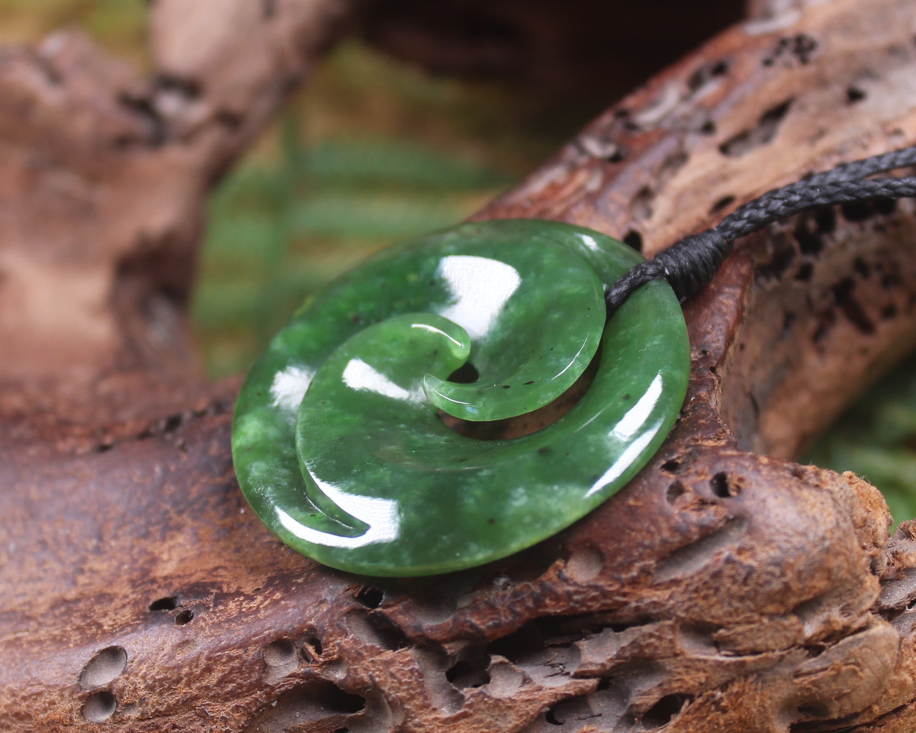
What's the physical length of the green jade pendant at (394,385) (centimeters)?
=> approximately 4.0 centimetres
